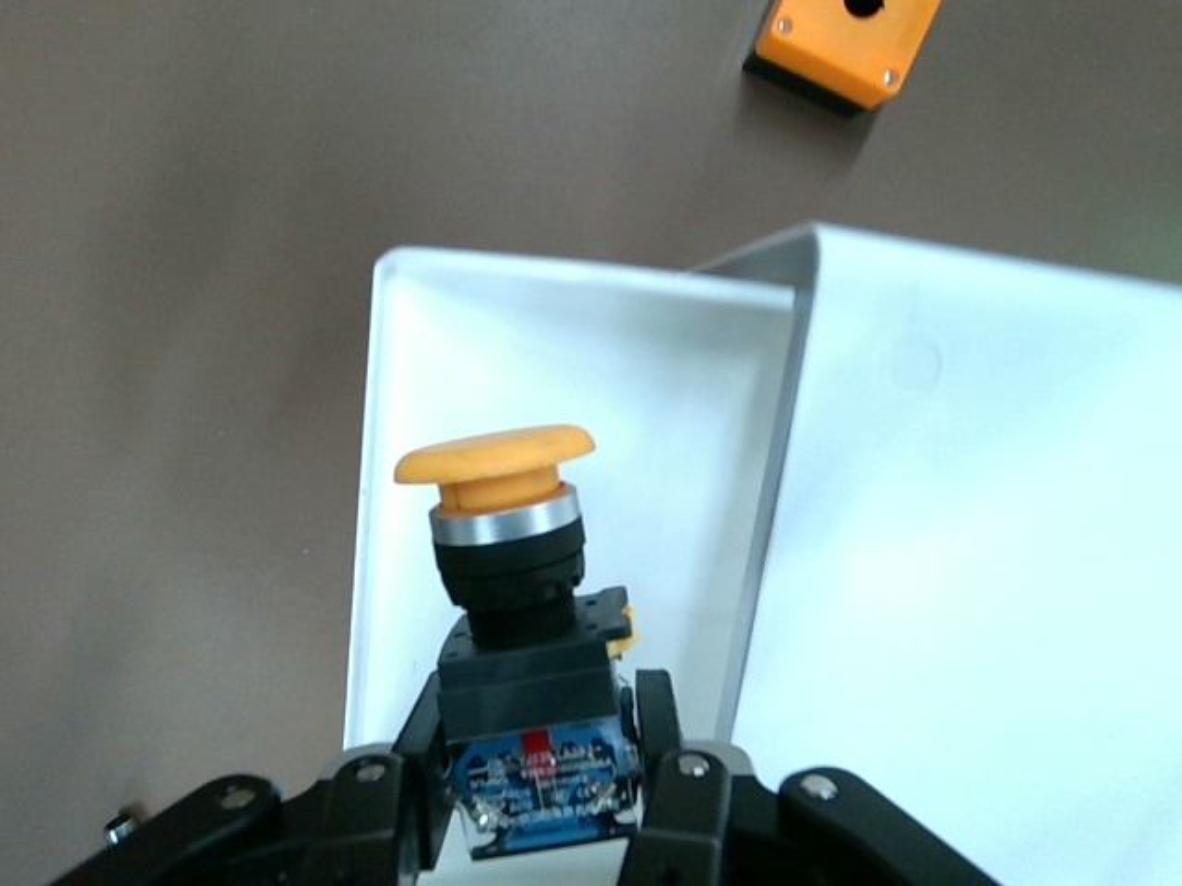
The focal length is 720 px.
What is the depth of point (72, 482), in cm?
47.4
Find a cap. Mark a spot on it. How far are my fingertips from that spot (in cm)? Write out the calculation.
Where the fingertips would meet: at (547, 705), depth ≈ 16.4 cm
Cap: at (497, 458), depth ≈ 13.2 cm
Ahead = object depth - fingertip depth = 13.2 - 16.4 = -3.2 cm
Right of the fingertips ≈ -0.7 cm
Down from the fingertips ≈ -5.7 cm
Distance = √(ahead² + right² + down²) = √((-3.2)² + (-0.7)² + (-5.7)²) = 6.6 cm
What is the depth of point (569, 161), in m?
0.441
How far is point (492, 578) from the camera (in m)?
0.133
